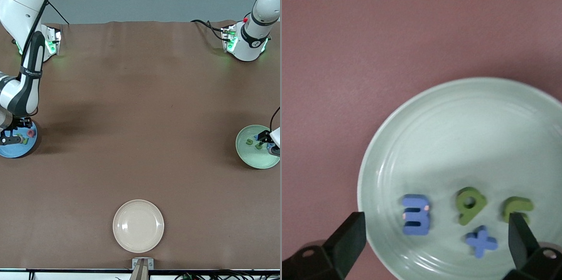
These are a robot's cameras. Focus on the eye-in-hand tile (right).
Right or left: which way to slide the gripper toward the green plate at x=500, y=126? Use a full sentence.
Horizontally, the green plate at x=500, y=126 is offset from the gripper to the right.
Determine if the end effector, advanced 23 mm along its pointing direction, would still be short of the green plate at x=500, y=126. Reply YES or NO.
YES.
